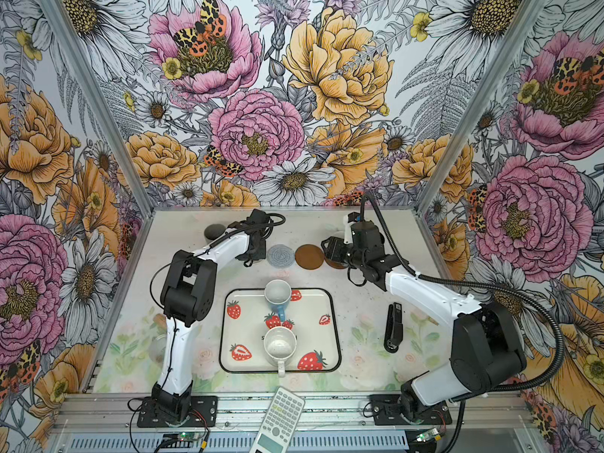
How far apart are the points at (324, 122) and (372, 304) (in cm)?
64.5
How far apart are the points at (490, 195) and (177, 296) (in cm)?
95.3
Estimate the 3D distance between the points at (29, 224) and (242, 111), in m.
0.673
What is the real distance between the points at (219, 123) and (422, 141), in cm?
74.0
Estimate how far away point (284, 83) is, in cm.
90.4
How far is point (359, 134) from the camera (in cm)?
102.8
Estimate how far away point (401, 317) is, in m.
0.882
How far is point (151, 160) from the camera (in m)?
1.098
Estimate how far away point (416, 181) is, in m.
1.195
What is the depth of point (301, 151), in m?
1.079
